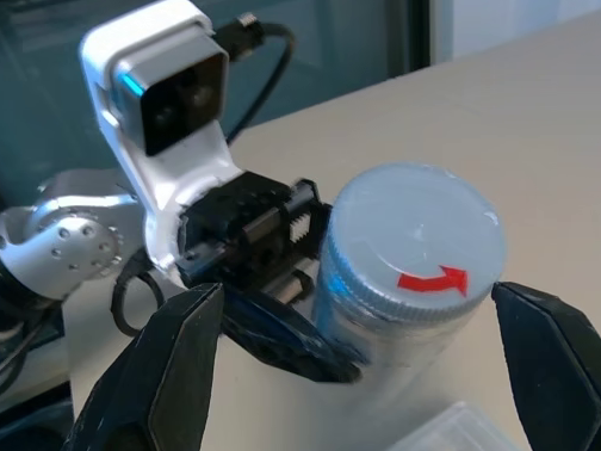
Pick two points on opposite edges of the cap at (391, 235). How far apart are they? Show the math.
Actual size ≈ 5.5 cm
Edge pixels: (330, 215), (500, 271)
Size in pixels = √((500 - 330)² + (271 - 215)²) = 179 px
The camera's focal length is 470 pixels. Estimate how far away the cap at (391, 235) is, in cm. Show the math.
Depth = focal length · actual size / size in pixels = 470 · 5.5 / 179 = 14.4 cm
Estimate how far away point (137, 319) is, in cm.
45.9
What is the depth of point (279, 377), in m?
0.380
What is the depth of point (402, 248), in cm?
14.6
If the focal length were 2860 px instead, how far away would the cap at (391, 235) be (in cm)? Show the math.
Depth = focal length · actual size / size in pixels = 2860 · 5.5 / 179 = 87.9 cm
